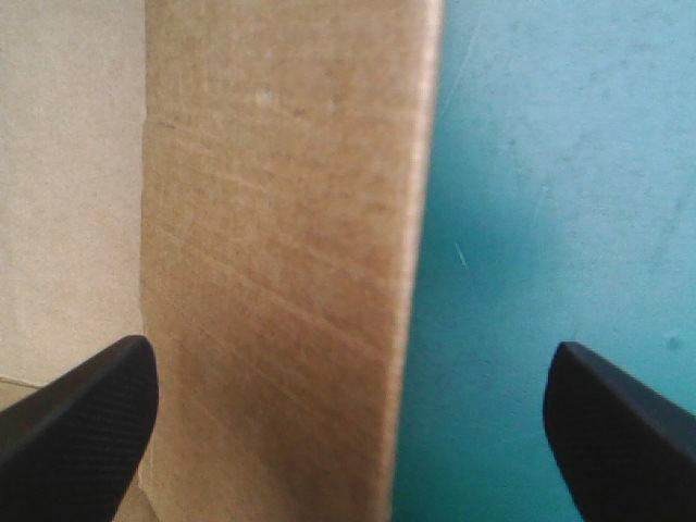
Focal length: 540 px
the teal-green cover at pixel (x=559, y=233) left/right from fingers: 7.0cm to the right
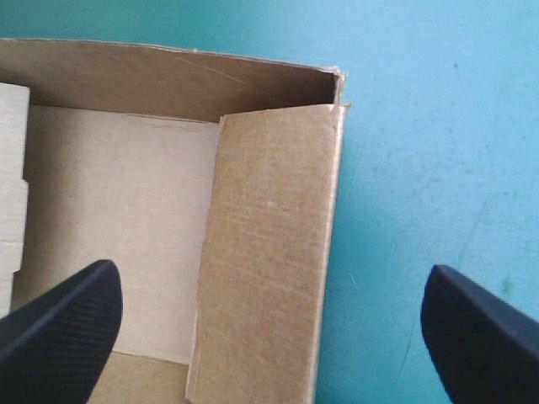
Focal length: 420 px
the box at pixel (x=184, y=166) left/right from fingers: 6.4cm to the left
